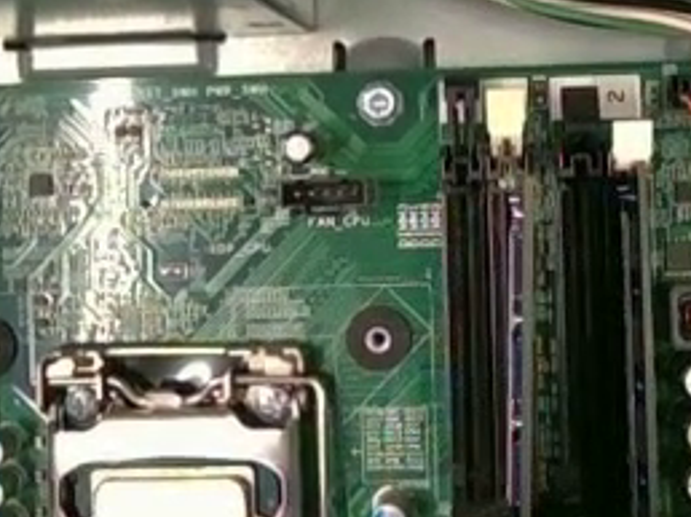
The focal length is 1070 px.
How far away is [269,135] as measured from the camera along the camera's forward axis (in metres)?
0.200

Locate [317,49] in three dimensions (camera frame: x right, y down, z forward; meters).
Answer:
(-0.005, -0.041, 0.205)

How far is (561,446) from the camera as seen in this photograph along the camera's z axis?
187 mm

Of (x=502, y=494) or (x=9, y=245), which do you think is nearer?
(x=502, y=494)

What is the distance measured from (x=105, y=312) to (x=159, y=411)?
2.1 cm

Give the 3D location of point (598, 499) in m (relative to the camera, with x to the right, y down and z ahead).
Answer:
(0.044, 0.041, 0.185)

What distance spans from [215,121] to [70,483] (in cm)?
7.1

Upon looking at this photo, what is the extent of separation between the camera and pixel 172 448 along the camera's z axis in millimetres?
201

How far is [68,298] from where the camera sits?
0.207 meters

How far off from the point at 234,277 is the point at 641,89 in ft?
0.271

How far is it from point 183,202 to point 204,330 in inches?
0.95

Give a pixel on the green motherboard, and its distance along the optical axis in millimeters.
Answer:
(167,191), 203 millimeters

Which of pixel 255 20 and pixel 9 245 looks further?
pixel 9 245

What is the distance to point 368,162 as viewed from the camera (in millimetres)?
197

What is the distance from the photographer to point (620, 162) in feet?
0.555

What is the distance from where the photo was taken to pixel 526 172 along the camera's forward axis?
0.183 meters

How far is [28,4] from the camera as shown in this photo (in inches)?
6.55
